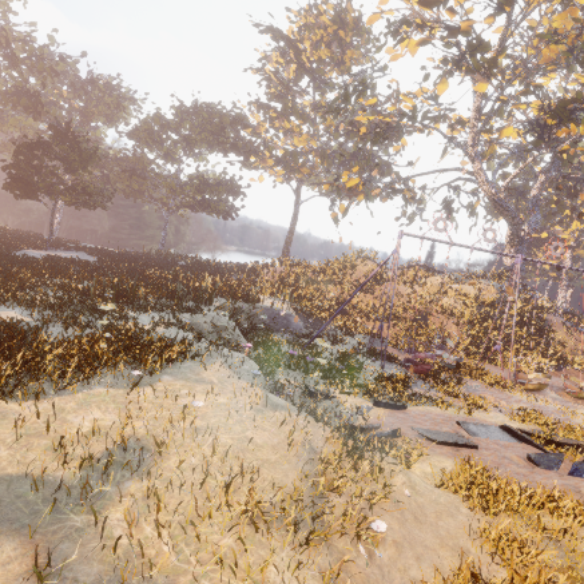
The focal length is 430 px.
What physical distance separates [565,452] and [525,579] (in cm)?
860

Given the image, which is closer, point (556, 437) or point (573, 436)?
point (556, 437)

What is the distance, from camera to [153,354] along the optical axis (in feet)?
35.9

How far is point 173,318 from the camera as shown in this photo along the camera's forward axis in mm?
16230

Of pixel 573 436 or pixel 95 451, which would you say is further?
pixel 573 436

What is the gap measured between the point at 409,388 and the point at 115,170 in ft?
154

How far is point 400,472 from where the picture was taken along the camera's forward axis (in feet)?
27.7

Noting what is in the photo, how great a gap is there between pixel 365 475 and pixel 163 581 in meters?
3.91

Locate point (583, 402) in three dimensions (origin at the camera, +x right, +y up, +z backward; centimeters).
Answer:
(1458, -555, -2042)

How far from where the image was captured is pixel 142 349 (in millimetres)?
10564

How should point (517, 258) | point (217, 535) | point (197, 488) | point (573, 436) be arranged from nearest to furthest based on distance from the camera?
point (217, 535) → point (197, 488) → point (573, 436) → point (517, 258)

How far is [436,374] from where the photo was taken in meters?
18.6

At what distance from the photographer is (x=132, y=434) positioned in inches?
291

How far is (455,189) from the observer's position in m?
36.3

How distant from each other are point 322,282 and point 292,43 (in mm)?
29215

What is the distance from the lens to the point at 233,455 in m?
7.31

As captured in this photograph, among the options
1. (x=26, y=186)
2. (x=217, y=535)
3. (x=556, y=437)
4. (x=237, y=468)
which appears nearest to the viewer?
(x=217, y=535)

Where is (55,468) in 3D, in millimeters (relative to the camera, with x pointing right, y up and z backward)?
(-3354, -2528, -6256)

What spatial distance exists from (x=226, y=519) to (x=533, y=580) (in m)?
4.39

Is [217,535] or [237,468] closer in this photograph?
[217,535]

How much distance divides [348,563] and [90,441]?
4391 mm

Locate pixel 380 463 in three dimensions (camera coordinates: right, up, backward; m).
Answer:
(1.82, -3.49, -8.54)

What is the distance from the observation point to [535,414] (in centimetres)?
1449
